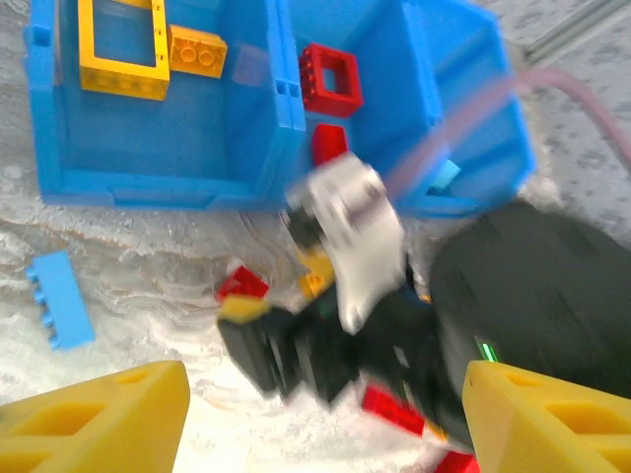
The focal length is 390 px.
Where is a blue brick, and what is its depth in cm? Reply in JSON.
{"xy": [59, 300], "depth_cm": 24.7}
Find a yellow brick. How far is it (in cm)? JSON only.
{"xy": [197, 51], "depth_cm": 35.0}
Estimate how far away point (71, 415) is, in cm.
7.1
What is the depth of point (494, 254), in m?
0.123
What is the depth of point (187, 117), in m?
0.351
